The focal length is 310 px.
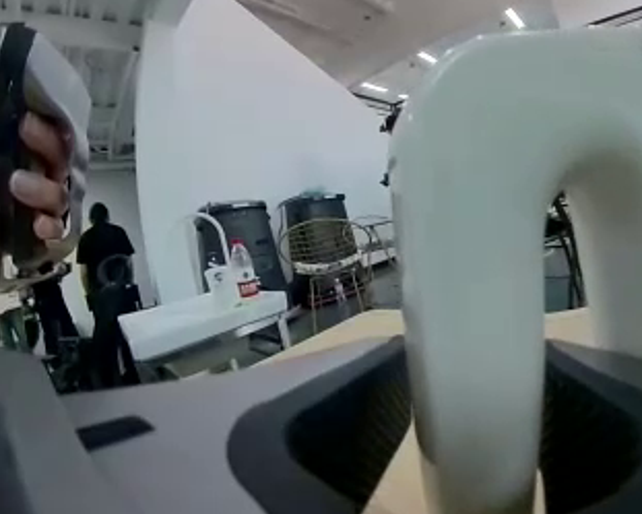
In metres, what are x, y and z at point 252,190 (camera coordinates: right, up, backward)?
(-0.639, 0.582, -2.992)

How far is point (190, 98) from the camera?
2.523 meters

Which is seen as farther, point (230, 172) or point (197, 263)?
point (230, 172)

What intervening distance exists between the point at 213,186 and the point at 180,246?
2.115 feet

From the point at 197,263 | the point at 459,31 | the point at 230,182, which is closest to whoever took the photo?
the point at 197,263

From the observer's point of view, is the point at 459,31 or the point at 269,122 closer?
the point at 269,122

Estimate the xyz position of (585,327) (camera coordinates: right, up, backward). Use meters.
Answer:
(0.374, -0.130, -0.358)

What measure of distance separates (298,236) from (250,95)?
1.490 meters

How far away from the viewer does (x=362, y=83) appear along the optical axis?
7294 millimetres

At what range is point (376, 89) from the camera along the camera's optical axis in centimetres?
750.1

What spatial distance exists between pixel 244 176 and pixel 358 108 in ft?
7.571

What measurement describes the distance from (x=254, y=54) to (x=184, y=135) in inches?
56.79

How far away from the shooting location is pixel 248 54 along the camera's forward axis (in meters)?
3.108

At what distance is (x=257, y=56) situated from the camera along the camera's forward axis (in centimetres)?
318.3

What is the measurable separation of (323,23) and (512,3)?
446.1cm

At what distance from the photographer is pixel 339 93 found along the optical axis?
4067mm

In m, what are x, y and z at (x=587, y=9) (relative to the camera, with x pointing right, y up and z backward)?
(4.312, 4.352, -2.916)

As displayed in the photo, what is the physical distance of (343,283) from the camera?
3.232m

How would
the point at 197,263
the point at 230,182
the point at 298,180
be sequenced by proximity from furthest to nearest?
1. the point at 298,180
2. the point at 230,182
3. the point at 197,263

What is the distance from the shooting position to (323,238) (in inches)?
124.79

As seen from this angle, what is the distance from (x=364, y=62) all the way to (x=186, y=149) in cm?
624.2

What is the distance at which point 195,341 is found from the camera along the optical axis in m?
0.950

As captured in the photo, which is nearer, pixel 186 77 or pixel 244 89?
pixel 186 77
